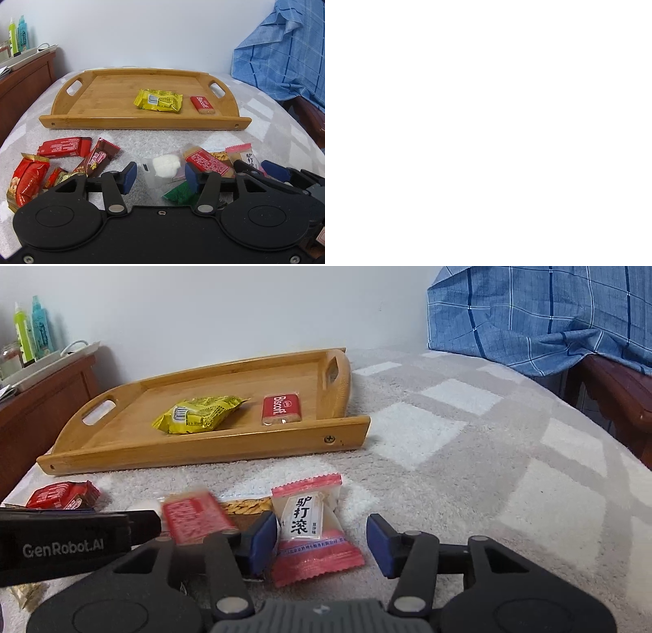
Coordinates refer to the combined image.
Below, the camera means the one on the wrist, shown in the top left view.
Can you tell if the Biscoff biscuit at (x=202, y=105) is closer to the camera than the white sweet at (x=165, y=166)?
No
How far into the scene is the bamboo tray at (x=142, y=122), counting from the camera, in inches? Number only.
9.0
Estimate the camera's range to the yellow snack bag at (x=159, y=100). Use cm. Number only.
26.6
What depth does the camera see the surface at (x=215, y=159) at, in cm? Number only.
17.3
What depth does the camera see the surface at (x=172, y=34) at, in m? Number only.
0.553
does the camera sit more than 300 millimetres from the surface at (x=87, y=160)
No
